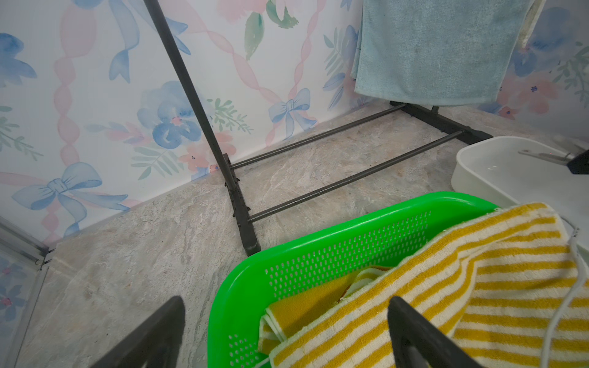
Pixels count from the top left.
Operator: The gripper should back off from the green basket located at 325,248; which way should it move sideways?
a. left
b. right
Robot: a
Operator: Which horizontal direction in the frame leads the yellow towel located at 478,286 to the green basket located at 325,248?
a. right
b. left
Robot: b
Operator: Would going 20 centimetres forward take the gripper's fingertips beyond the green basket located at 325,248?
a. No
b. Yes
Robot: b
